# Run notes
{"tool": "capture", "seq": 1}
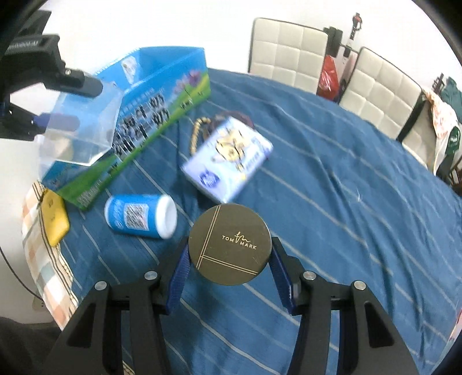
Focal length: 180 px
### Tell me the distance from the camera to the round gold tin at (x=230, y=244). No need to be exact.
~0.11 metres

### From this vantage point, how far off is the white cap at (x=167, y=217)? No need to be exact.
~0.18 metres

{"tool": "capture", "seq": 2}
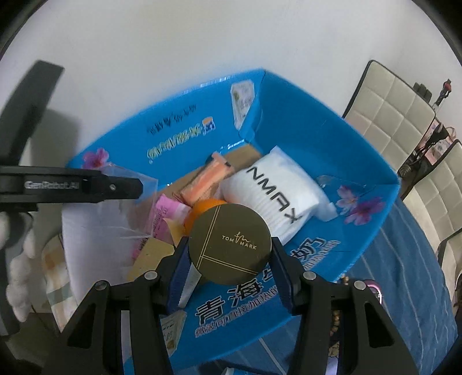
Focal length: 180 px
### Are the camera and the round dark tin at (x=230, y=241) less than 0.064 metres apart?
No

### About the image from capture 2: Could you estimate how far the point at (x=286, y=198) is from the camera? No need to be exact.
~0.16 metres

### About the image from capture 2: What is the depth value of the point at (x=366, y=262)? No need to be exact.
~0.19 metres

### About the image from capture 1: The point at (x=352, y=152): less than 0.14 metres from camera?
No

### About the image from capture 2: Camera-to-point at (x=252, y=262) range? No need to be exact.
~0.11 metres

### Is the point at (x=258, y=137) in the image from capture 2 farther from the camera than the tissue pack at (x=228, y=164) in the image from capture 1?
Yes

